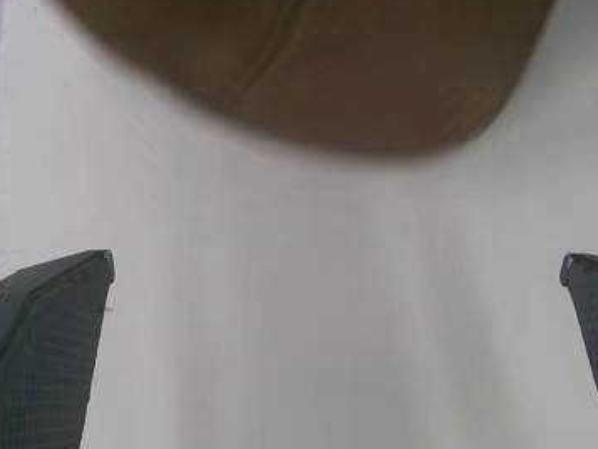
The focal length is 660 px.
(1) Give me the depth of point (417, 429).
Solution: Seen from the camera, point (417, 429) lies at a depth of 20.9 cm.
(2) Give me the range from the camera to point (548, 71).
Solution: Point (548, 71) appears at a camera distance of 21.6 cm.
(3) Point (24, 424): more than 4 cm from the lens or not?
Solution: Yes.
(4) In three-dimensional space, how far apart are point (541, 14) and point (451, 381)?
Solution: The 3D distance between point (541, 14) and point (451, 381) comes to 12.2 cm.
